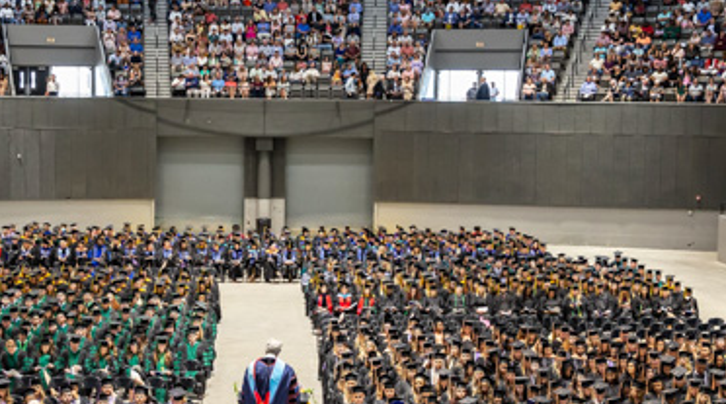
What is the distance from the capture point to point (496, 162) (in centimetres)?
4516

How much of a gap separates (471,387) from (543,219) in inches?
1059

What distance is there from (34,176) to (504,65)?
1579cm

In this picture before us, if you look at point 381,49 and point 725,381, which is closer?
point 725,381

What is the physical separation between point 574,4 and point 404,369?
3116cm

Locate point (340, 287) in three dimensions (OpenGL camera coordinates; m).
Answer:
(-0.44, -1.69, -28.12)

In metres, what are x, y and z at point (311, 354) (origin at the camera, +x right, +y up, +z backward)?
(-0.91, -2.69, -25.17)

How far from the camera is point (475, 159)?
149 feet

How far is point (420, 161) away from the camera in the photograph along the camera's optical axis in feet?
150

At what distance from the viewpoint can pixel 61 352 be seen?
842 inches

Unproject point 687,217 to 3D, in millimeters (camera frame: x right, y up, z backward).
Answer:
(9936, -502, -44514)

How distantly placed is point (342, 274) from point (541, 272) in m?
4.12

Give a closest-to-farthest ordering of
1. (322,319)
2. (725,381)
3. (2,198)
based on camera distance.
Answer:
(725,381) → (322,319) → (2,198)

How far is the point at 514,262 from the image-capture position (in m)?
32.0

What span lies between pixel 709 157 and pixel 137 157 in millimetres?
17598

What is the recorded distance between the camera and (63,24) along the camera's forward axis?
46603 mm

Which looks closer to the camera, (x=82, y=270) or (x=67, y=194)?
(x=82, y=270)

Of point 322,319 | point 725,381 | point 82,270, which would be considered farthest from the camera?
point 82,270

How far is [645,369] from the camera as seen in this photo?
64.5 feet

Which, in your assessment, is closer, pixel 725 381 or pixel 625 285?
pixel 725 381

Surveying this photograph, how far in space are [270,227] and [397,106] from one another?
5.60 m

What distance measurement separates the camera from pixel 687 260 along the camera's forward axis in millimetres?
41610

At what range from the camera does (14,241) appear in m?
35.0
